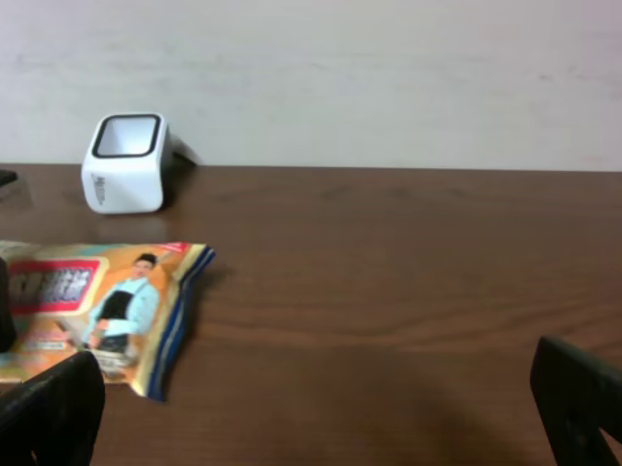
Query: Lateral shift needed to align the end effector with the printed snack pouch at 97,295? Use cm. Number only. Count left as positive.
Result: 15.1
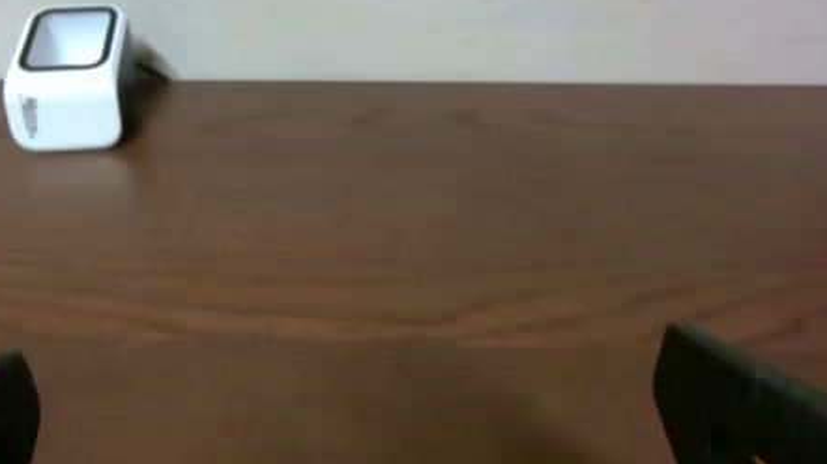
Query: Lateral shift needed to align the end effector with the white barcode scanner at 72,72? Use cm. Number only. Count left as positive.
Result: 20.3
